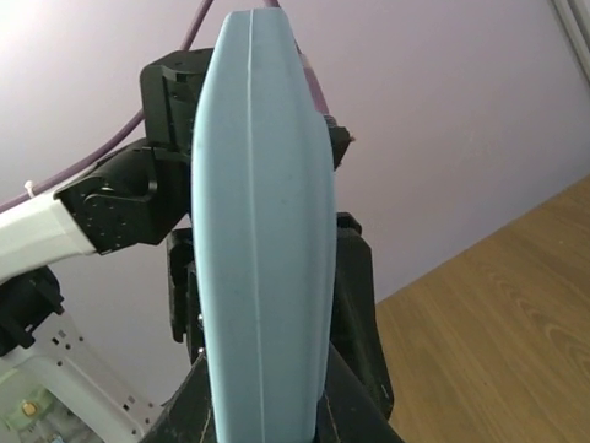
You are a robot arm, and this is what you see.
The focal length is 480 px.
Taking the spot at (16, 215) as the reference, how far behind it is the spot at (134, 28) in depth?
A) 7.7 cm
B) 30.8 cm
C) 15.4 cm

B)

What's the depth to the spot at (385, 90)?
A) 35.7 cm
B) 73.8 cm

B)

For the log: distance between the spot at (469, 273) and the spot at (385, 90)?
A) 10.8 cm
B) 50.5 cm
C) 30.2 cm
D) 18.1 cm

C)

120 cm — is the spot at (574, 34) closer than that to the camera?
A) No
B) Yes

B)

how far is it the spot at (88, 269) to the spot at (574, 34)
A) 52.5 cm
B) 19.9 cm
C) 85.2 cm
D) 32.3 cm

C)

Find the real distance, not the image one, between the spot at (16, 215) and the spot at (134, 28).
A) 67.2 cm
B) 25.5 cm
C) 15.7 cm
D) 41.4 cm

D)

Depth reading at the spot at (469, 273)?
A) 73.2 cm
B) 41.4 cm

A)

